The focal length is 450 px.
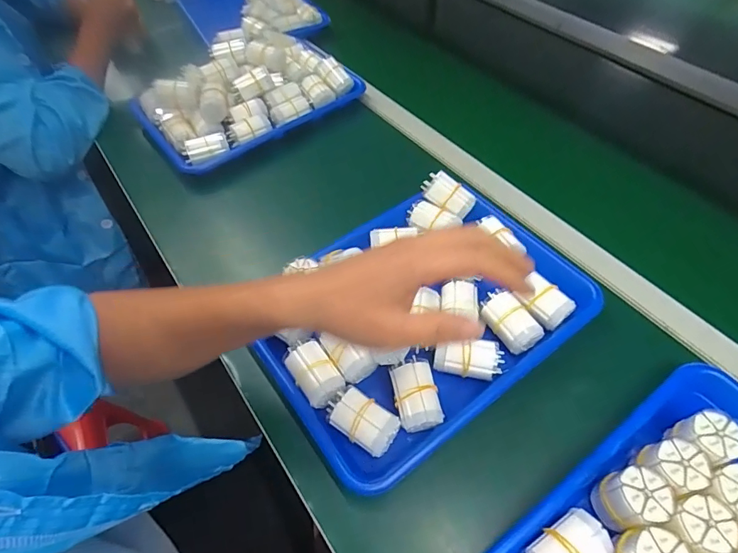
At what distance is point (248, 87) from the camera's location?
2.356 ft

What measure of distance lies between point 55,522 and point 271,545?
0.357 meters

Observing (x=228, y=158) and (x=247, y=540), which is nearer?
(x=247, y=540)

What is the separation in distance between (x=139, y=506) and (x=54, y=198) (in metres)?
0.724

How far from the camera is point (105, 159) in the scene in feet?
2.447

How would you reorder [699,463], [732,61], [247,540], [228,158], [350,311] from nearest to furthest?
[350,311] < [699,463] < [247,540] < [228,158] < [732,61]

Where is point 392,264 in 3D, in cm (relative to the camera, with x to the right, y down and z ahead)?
(1.5, -0.8, 28.6)

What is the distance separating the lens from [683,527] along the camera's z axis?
33.0 cm

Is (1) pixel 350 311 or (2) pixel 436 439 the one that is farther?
(2) pixel 436 439

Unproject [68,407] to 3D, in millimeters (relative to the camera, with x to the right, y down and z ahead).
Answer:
(-232, 101, 345)

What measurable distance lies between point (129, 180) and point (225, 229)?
0.572ft

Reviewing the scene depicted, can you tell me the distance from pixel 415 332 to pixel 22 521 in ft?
0.777

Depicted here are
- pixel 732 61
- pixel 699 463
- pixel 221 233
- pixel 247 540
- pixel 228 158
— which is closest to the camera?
pixel 699 463

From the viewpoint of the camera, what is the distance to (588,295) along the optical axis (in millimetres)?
480

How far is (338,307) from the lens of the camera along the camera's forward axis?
0.953 ft

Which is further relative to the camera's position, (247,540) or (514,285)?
(247,540)

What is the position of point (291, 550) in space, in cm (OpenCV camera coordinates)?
(-9.4, 33.2, 55.0)

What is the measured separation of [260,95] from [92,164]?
1.080ft

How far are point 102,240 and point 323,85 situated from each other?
558mm

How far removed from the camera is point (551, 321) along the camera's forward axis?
0.468 metres

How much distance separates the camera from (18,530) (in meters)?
0.231

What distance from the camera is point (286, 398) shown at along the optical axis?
0.437 metres

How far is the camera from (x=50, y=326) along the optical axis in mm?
336
